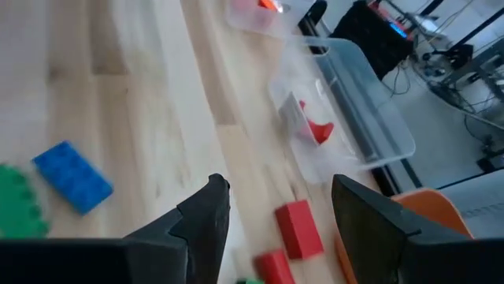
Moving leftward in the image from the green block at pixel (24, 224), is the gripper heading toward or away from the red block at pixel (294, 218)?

away from

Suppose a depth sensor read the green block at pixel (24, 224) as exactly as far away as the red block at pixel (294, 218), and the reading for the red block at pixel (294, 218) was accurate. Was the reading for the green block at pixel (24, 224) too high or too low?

too high

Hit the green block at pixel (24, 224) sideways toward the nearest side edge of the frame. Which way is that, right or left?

left

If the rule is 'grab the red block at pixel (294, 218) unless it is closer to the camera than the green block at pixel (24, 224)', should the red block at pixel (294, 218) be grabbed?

yes

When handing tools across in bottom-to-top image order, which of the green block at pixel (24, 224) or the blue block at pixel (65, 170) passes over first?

the green block

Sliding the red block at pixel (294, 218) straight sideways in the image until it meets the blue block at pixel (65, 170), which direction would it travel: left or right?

left

